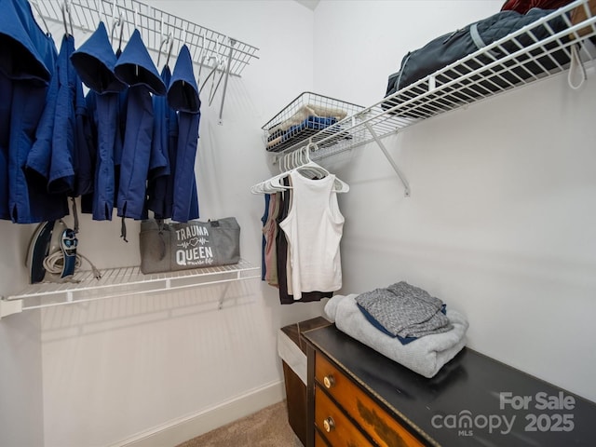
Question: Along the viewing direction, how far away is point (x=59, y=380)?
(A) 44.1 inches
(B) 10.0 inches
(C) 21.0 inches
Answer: (A) 44.1 inches

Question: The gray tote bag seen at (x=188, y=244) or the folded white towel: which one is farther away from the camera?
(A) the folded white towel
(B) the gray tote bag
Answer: (B) the gray tote bag

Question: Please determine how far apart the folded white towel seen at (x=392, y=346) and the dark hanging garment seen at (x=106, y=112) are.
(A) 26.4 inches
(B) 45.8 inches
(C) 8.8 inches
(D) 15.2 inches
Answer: (B) 45.8 inches

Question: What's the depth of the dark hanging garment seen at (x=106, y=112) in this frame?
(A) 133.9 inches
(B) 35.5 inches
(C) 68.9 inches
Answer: (B) 35.5 inches

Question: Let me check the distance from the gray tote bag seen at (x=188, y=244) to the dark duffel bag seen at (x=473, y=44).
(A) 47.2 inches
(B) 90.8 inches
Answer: (A) 47.2 inches

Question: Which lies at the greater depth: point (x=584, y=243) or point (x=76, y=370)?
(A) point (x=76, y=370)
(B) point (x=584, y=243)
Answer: (A) point (x=76, y=370)

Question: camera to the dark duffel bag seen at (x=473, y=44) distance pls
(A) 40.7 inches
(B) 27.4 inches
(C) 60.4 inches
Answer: (B) 27.4 inches

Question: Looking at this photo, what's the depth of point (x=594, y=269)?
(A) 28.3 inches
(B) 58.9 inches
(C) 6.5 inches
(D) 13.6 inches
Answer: (A) 28.3 inches

